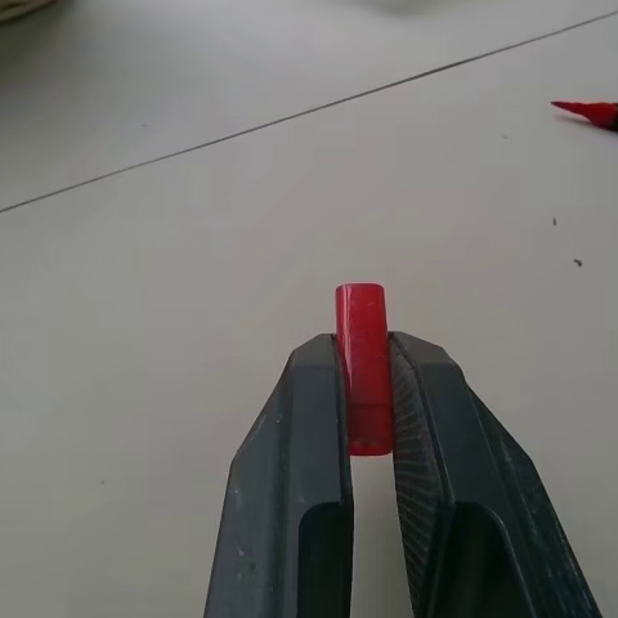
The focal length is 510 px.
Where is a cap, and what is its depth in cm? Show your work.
Position in the image: (362, 367)
Opposite edges: (358, 284), (371, 455)
Span in pixels = sqrt((371 - 358)^2 + (455 - 284)^2) = 171 px
True span: about 3.4 cm
Depth = focal length * true span / span in pixels = 510 * 3.4 / 171 = 10.1 cm
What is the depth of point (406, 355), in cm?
8.5
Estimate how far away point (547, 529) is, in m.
0.059
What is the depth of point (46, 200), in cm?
16.3
